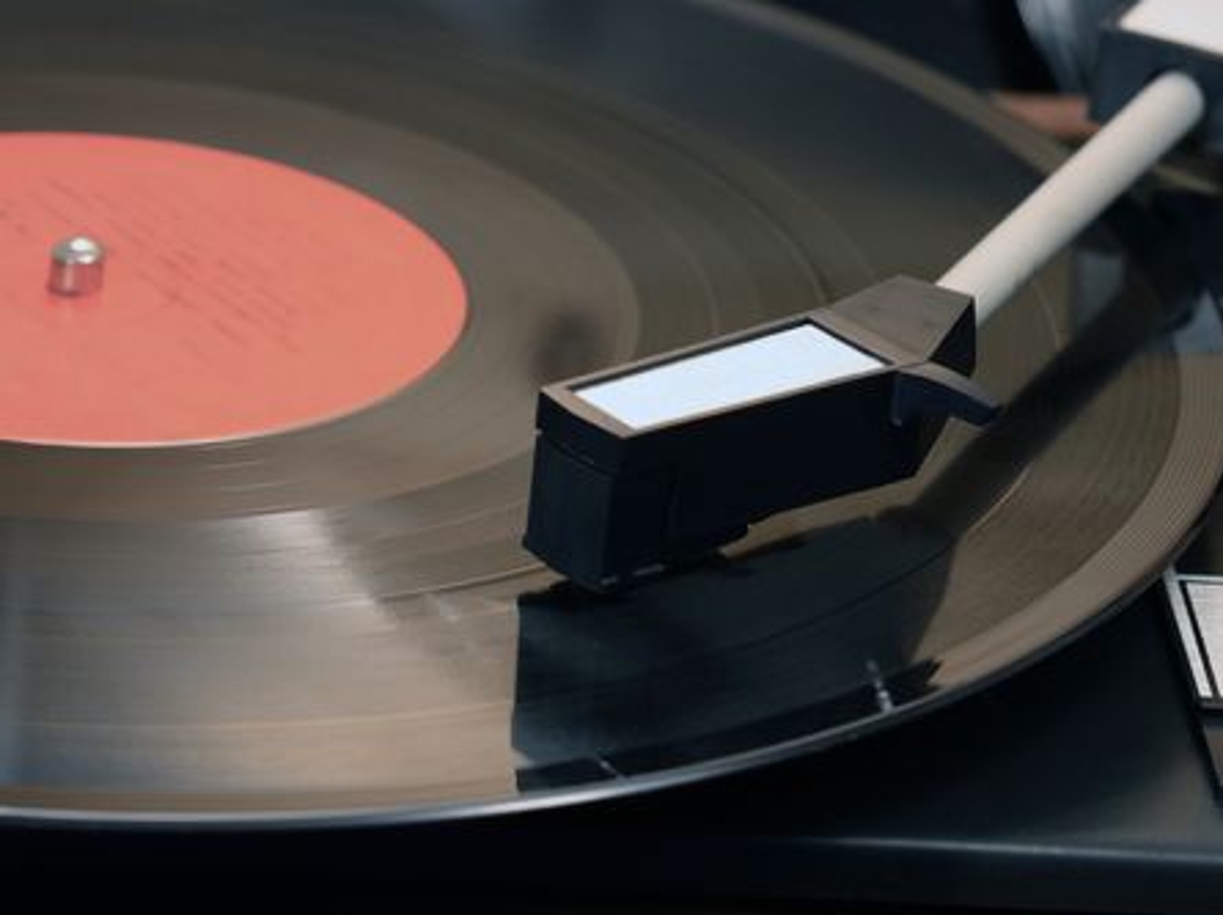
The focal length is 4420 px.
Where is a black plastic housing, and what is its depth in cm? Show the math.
Location: (751, 443)
Edge pixels: (526, 531), (971, 350)
Span in the image = √((971 - 526)² + (531 - 350)²) = 480 px
Physical span ≈ 5.8 cm
Distance = focal length · physical span / span in the image = 4420 · 5.8 / 480 = 53.4 cm
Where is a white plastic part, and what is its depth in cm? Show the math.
Location: (729, 377)
Edge pixels: (581, 399), (872, 355)
Span in the image = √((872 - 581)² + (399 - 355)²) = 294 px
Physical span ≈ 3.6 cm
Distance = focal length · physical span / span in the image = 4420 · 3.6 / 294 = 54.1 cm
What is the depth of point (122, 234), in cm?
65.8
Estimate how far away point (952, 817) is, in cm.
54.0
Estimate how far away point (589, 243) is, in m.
0.651
